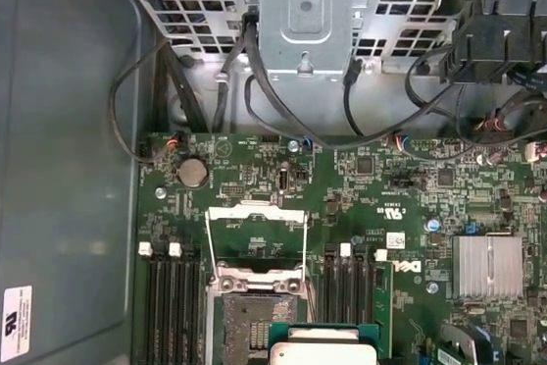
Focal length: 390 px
gripper aperture needed for the silver heatsink at (489,267)?
A) 4.7 centimetres
B) 7.1 centimetres
C) 3.1 centimetres
D) 2.1 centimetres
A)
Please give distance of the cpu cover at (255,213) from the silver heatsink at (489,267).
A) 16.6 centimetres
B) 9.8 centimetres
C) 28.1 centimetres
D) 47.5 centimetres
A)
